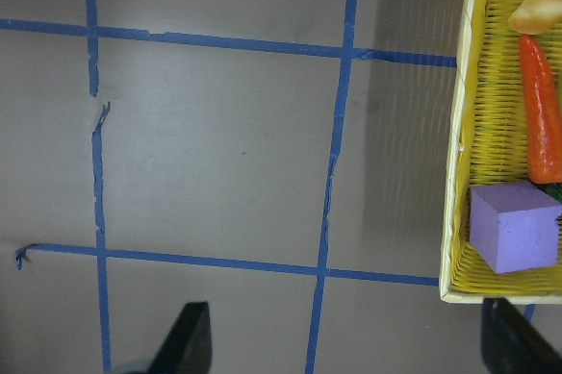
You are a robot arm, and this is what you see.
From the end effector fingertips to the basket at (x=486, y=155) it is 13in.
